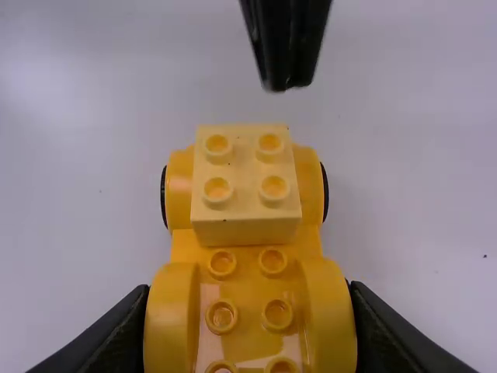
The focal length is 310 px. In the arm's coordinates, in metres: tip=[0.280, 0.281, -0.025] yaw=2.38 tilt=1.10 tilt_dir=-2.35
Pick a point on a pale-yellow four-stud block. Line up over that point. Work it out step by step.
Pale-yellow four-stud block: at (246, 183)
Where the gripper would land: (251, 301)
Offset right in the image ≈ -0.002 m
Offset up in the image ≈ 0.025 m
Image right, in the arm's axes = (cos(yaw), sin(yaw)) = (cos(2.38), sin(2.38)) = (-0.724, 0.690)
Image up, in the arm's axes = (-sin(yaw), cos(yaw)) = (-0.690, -0.724)
Move = offset right · image right + offset up · image up = -0.002 · (-0.724, 0.690) + 0.025 · (-0.690, -0.724) = (-0.016, -0.019) m
New position = tip + move = (0.280, 0.281) + (-0.016, -0.019) = (0.264, 0.262) m
Length of the move = √((-0.016)² + (-0.019)²) = 0.025 m
Already lined up (within 0.02 m)? 0.025 ≥ 0.02, so no
